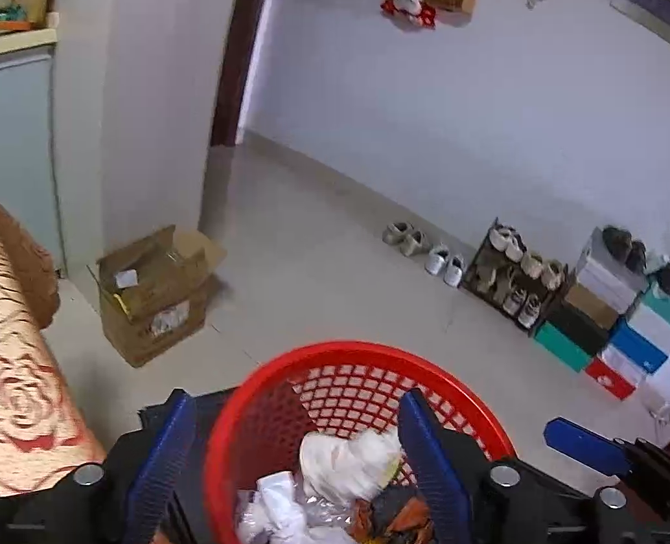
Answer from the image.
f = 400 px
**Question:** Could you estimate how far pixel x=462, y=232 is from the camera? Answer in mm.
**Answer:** About 1856 mm.

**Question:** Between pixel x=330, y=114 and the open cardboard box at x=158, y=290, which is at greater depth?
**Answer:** Pixel x=330, y=114.

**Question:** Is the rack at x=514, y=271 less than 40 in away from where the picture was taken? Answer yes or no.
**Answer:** No.

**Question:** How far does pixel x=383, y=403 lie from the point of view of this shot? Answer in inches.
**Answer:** About 11.9 in.

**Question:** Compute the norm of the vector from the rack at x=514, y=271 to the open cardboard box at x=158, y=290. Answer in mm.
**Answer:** About 1333 mm.

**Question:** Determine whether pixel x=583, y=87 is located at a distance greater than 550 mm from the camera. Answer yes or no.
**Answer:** Yes.

